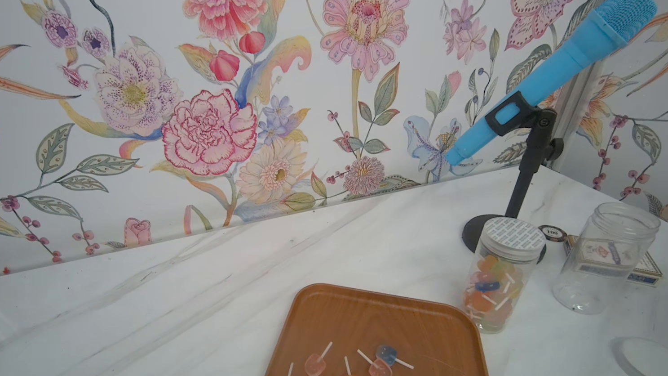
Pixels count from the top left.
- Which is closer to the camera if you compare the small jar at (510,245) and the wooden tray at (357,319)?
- the small jar
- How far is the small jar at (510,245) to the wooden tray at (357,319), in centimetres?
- about 18.2 cm
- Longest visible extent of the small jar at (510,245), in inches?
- about 4.8 in
